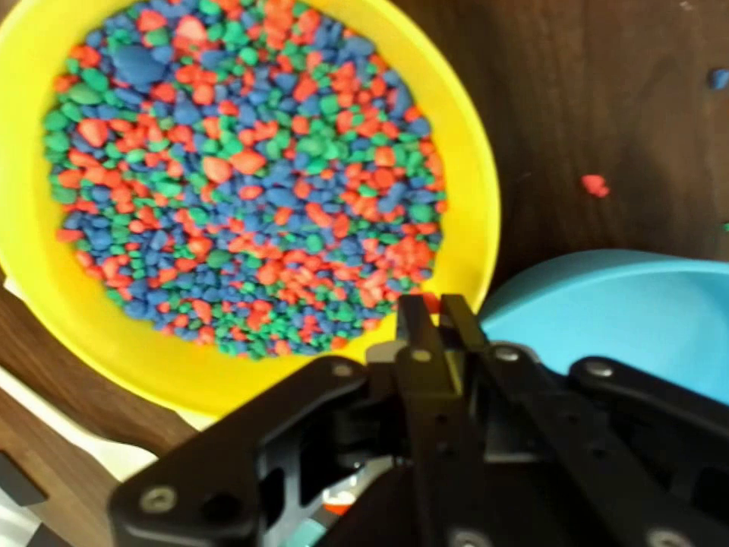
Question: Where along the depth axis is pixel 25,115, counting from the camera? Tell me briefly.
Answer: It's about 0.181 m away.

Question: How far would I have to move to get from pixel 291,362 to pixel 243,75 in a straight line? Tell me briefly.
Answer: It comes to 0.121 m.

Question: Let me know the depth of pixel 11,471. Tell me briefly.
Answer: It's roughly 0.358 m from the lens.

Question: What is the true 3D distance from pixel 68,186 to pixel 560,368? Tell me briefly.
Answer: It comes to 0.243 m.

